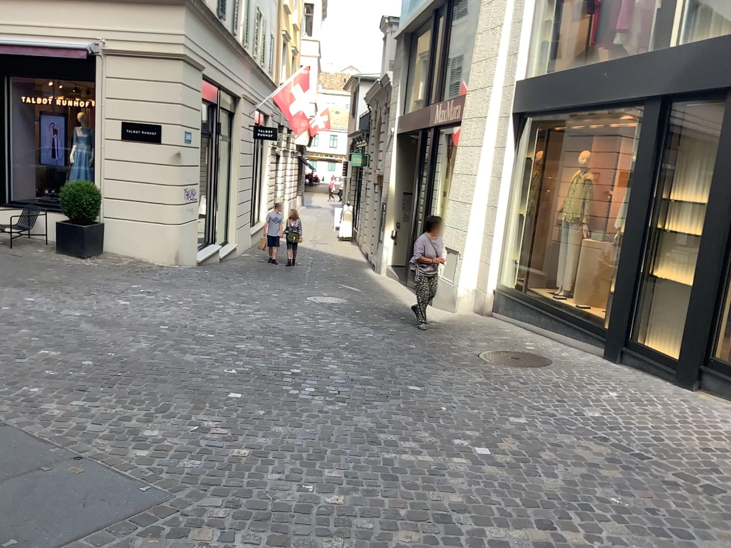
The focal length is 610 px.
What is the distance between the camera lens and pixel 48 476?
2869 mm

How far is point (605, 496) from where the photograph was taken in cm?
312

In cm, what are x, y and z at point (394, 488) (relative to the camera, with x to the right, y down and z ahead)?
(17, 107, 304)

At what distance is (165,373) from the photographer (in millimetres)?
4719

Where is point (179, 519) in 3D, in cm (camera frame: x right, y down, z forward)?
(-76, 104, 257)

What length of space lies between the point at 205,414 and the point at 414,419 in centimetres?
140

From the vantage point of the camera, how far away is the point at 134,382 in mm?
4449

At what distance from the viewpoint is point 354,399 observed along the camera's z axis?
4.52 m

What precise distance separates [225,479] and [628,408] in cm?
334

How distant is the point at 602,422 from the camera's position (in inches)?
173

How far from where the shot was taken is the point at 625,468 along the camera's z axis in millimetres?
3537

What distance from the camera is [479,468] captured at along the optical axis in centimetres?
339

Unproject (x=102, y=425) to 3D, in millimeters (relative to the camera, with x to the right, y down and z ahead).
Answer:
(-1524, 896, 3594)

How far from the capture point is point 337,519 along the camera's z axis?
267 cm
